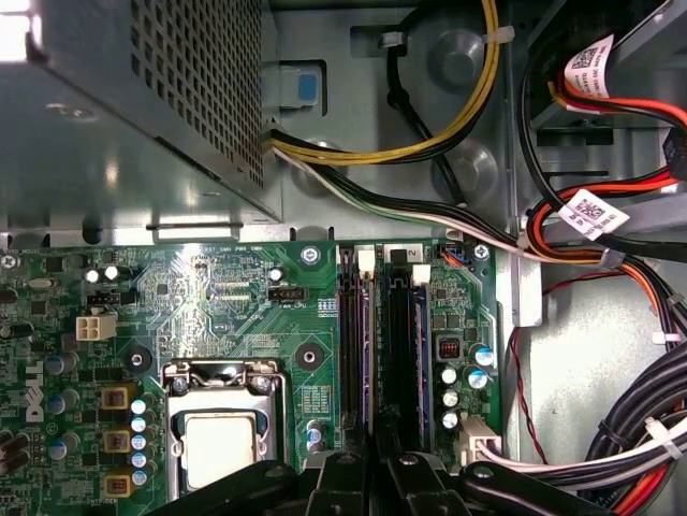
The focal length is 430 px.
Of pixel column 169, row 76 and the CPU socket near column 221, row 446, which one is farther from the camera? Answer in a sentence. Of the CPU socket near column 221, row 446 and pixel column 169, row 76, the one farther from the camera is the CPU socket near column 221, row 446.
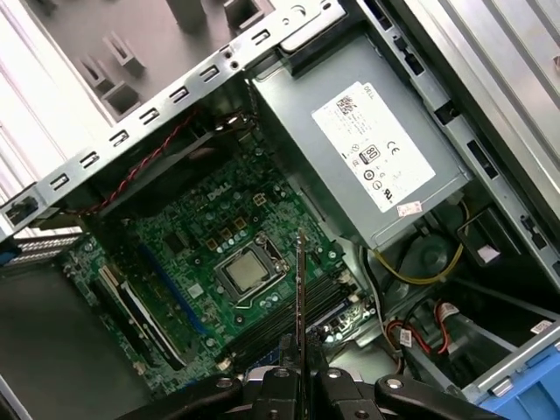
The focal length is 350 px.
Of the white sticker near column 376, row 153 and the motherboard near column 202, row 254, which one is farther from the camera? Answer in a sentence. Of the motherboard near column 202, row 254 and the white sticker near column 376, row 153, the one farther from the camera is the motherboard.
